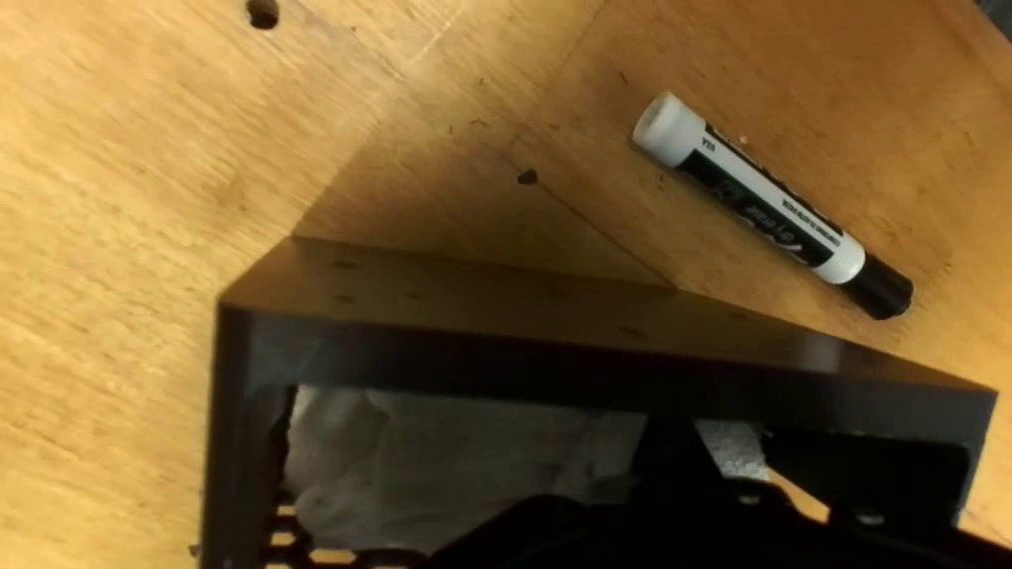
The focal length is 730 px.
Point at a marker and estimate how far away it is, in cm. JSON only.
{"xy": [674, 136], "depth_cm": 22.8}
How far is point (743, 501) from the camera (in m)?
0.13
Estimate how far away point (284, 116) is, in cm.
21.7
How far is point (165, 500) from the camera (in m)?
0.23
